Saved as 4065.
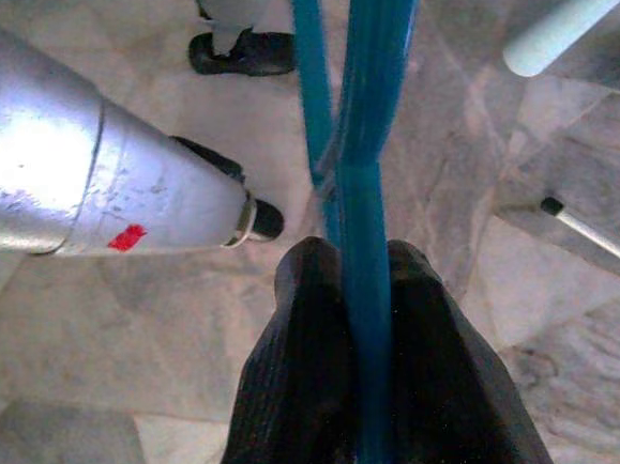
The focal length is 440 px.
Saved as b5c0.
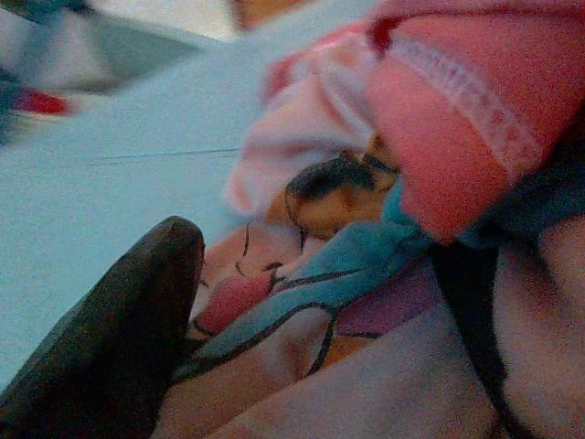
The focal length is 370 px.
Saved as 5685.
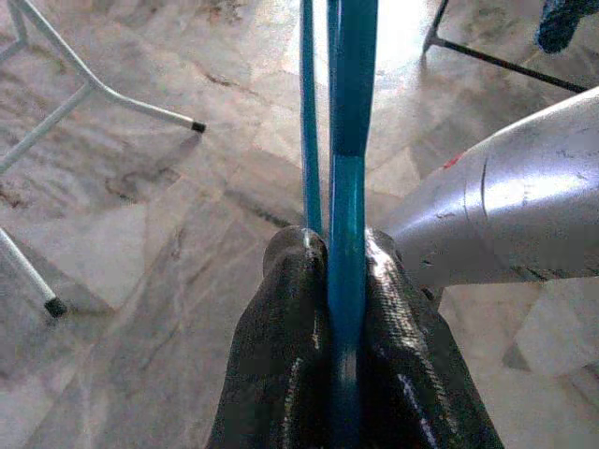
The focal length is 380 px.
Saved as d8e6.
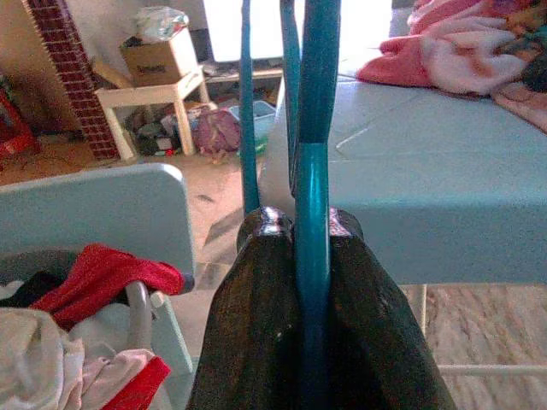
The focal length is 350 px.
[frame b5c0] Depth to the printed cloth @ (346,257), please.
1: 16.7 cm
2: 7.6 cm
2

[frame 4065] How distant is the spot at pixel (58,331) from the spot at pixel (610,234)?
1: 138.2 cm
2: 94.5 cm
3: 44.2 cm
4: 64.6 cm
2

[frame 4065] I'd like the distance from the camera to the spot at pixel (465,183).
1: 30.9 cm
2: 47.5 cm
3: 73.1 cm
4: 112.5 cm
3

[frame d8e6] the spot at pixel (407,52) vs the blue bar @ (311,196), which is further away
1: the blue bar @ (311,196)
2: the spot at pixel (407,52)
2

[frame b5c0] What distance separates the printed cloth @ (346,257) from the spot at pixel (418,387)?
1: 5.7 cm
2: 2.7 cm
2

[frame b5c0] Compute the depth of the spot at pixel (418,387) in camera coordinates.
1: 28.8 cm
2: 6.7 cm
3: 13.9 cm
2

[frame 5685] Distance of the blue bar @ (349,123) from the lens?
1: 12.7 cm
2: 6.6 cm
2

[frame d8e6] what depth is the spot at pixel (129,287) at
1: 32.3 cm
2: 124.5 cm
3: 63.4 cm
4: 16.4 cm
1

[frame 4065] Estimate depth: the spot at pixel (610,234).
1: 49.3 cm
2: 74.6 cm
2

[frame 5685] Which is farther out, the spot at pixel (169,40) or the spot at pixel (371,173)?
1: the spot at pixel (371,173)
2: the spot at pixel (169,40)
2

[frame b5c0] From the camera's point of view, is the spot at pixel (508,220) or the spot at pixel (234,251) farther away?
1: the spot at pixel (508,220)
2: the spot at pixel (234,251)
2

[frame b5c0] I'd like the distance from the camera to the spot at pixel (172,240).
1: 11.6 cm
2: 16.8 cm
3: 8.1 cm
3

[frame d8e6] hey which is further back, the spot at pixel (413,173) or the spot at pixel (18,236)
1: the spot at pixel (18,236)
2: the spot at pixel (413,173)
1

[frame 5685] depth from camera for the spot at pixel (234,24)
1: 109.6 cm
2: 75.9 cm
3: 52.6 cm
1

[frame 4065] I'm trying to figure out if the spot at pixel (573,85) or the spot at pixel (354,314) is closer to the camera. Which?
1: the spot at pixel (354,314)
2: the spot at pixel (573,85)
1

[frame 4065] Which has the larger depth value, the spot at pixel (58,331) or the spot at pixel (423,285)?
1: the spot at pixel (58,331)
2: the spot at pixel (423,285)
1

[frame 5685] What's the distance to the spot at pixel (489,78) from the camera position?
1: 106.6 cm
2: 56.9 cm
1

